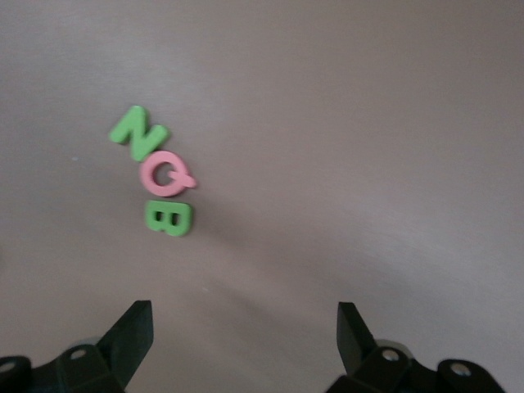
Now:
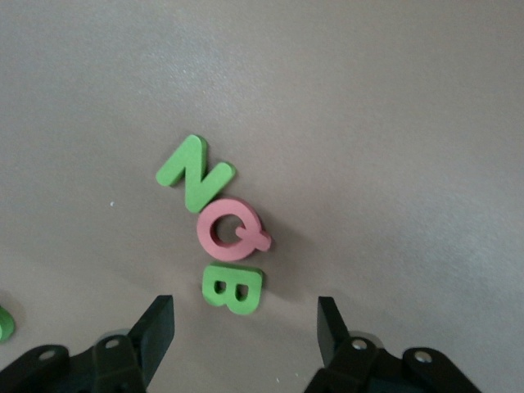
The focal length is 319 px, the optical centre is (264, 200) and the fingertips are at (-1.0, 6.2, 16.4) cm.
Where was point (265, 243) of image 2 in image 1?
[192, 182]
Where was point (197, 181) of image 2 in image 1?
[140, 138]
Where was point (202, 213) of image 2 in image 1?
[144, 161]
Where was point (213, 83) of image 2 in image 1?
[151, 70]
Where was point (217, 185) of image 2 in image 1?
[155, 141]
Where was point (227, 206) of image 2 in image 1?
[162, 156]
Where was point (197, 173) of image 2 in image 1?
[140, 133]
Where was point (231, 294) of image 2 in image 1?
[167, 221]
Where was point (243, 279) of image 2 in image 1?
[176, 209]
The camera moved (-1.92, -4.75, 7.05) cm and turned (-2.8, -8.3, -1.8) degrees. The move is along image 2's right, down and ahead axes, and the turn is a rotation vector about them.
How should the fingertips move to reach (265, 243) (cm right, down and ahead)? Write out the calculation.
Same point in image 1: (192, 182)
Lens distortion: small
With the camera's turn undone = (192, 182) rotated by (2.8, 8.3, 1.8) degrees = (240, 165)
Parallax in y = 165 - 243 = -78 px
Pixels from centre = 165 - 200 = -35 px
Depth = (focal length · move down - pixels from centre · move ahead) / parallax = (319 · (-4.75) - (-35) · 7.05) / (-78) = (-1515.25 - (-246.75)) / (-78) = -1268.5 / (-78) = 16.3 cm
Right of the camera = (x - centre x) · depth / focal length = (265 - 264) · 16.3 / 319 = 0.1 cm
Down from the camera = (y - centre y) · depth / focal length = (243 - 200) · 16.3 / 319 = 2.2 cm
From the fingertips = (right, down, depth) - fingertips = (0.1, 2.2, 16.3) - (-1.0, 6.2, 16.4) = (1.1, -4.0, -0.1) cm
Between the fingers? no
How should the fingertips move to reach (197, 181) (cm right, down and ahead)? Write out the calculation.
Same point in image 1: (140, 138)
Lens distortion: small
With the camera's turn undone = (140, 138) rotated by (2.8, 8.3, 1.8) degrees = (192, 122)
Parallax in y = 122 - 181 = -59 px
Pixels from centre = 122 - 200 = -78 px
Depth = (focal length · move down - pixels from centre · move ahead) / parallax = (319 · (-4.75) - (-78) · 7.05) / (-59) = (-1515.25 - (-549.9)) / (-59) = -965.35 / (-59) = 16.4 cm
Right of the camera = (x - centre x) · depth / focal length = (197 - 264) · 16.4 / 319 = -3.4 cm
Down from the camera = (y - centre y) · depth / focal length = (181 - 200) · 16.4 / 319 = -1.0 cm
From the fingertips = (right, down, depth) - fingertips = (-3.4, -1.0, 16.4) - (-1.0, 6.2, 16.4) = (-2.4, -7.2, 0.0) cm
Between the fingers? no
